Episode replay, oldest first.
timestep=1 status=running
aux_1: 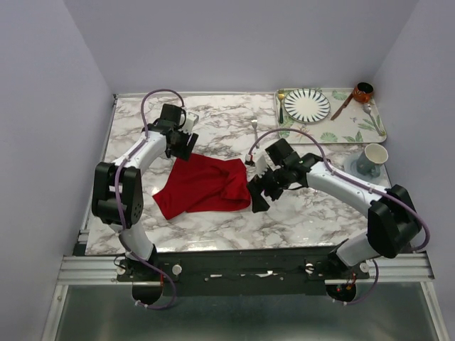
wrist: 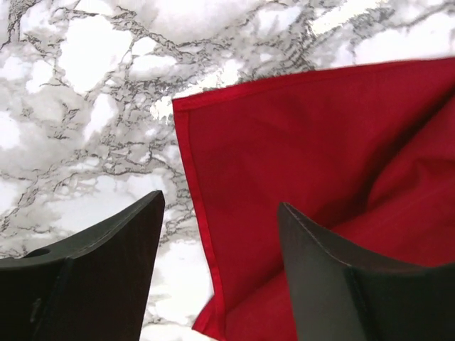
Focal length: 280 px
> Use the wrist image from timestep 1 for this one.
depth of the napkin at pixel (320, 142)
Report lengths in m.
About 0.197 m.
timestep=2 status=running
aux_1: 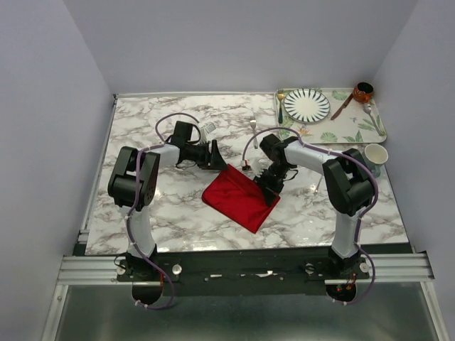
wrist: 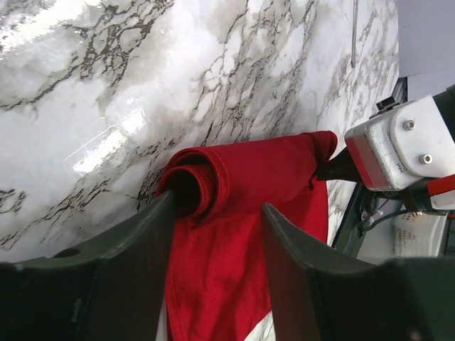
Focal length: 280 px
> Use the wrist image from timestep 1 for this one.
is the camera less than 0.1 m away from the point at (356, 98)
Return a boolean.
False
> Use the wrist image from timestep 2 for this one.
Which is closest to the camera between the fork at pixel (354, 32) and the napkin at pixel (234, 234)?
The napkin.
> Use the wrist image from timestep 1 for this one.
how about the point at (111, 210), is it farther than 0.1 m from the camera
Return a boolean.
True
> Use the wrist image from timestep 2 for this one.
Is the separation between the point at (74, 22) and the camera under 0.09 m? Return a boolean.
False
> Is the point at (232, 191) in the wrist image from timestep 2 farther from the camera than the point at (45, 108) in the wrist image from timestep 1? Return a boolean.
False
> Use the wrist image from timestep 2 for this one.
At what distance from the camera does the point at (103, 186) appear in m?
About 0.136 m.
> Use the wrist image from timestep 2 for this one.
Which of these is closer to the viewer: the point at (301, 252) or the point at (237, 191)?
The point at (301, 252).
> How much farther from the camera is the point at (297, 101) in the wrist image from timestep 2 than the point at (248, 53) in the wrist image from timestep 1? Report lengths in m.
0.096 m.
